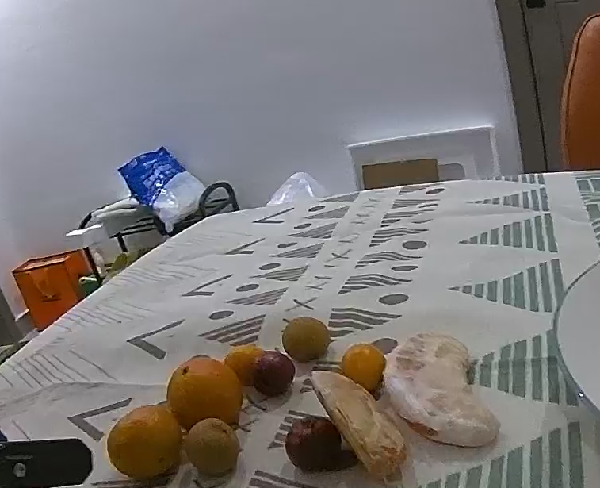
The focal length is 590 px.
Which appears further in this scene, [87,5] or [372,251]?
[87,5]

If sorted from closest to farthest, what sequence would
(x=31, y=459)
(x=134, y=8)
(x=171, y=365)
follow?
(x=31, y=459) → (x=171, y=365) → (x=134, y=8)

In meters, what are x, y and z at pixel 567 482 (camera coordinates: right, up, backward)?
(0.104, -0.090, -0.199)

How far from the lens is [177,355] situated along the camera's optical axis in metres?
0.399

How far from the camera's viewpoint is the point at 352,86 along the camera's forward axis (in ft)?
5.998

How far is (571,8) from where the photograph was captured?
1.470 meters

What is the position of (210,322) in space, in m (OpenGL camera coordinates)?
(-0.064, -0.054, -0.413)

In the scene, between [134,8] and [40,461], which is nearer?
[40,461]

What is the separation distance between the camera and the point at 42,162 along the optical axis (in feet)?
7.950

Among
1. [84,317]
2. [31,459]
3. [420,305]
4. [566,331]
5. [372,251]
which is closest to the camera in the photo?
[31,459]

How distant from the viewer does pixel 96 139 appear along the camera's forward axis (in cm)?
227.1

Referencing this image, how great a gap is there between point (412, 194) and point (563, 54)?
1243mm

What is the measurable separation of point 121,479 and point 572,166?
62.3 cm

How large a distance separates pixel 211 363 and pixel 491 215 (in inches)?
11.00

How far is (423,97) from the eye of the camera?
1756 millimetres

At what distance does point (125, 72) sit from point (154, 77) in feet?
0.427

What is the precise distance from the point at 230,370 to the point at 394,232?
228 mm

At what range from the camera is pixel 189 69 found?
201.2 cm

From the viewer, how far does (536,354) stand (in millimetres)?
284

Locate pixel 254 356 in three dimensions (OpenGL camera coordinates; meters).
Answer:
(-0.027, -0.064, -0.335)

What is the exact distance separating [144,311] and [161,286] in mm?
57

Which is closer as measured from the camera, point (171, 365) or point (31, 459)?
point (31, 459)

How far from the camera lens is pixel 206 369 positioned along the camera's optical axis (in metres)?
0.304
